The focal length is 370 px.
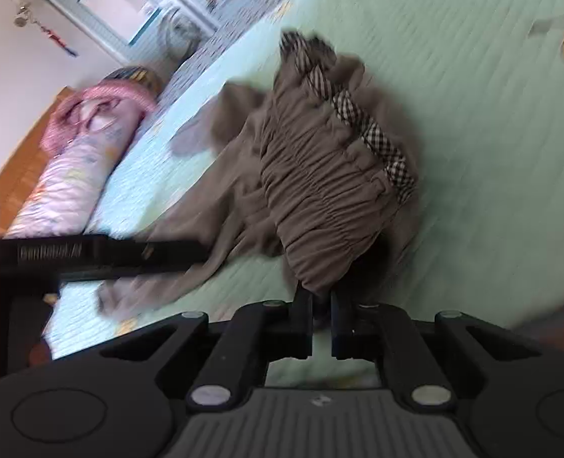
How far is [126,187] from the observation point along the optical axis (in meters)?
0.971

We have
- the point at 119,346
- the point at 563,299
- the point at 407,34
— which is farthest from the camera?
the point at 407,34

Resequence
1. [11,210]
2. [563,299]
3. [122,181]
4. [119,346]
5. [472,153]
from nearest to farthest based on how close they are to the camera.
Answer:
[119,346] < [563,299] < [472,153] < [122,181] < [11,210]

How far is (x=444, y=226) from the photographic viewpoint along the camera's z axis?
0.163 meters

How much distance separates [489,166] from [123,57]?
3085 millimetres

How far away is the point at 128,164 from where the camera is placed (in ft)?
3.989

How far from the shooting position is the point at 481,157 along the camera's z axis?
0.164 m

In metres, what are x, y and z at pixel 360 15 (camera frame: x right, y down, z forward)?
(0.088, -0.255, 0.389)

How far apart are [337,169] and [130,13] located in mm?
2918

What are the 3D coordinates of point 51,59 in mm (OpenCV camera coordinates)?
(-1629, -1105, 2031)

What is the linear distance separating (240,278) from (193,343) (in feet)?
0.599

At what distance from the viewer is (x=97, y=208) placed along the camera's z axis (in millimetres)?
1255

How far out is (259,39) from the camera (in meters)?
0.734

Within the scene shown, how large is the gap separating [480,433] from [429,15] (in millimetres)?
329

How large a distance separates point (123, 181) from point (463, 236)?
43.55 inches

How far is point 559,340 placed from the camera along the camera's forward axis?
99 millimetres

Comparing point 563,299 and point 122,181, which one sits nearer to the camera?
point 563,299

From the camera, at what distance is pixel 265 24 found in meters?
0.794

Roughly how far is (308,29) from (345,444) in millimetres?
569

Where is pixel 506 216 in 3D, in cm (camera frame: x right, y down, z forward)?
(9.5, -0.4, 13.9)

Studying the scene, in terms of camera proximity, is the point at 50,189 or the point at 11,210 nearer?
the point at 50,189

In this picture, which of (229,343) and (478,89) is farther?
(478,89)

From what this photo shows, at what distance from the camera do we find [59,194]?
1218 millimetres
